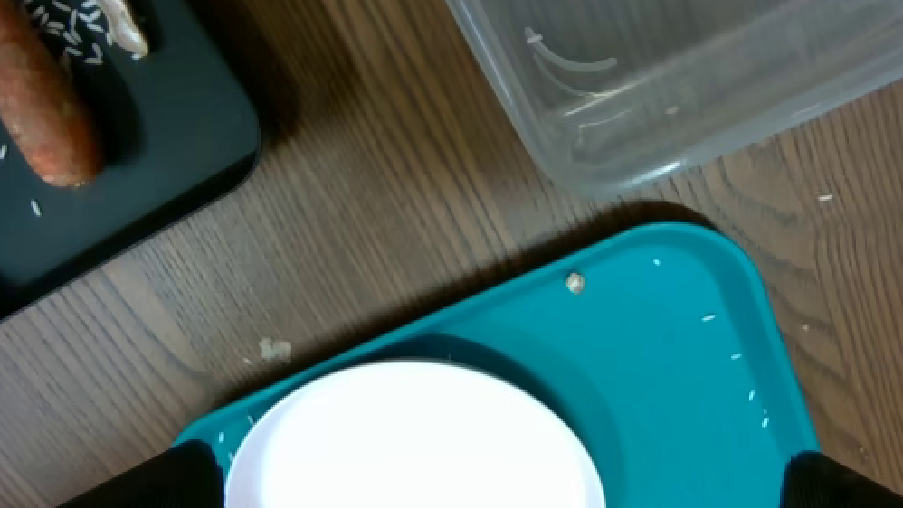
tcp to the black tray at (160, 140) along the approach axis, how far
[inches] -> That'd be 6.8 in.
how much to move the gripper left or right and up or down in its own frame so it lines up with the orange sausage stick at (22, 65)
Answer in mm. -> It's 176 mm to the left and 45 mm up in the gripper's frame.
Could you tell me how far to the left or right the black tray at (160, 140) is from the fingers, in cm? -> Roughly 14.4 cm to the left.
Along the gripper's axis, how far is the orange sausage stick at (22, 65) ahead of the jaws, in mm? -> Around 153 mm forward.
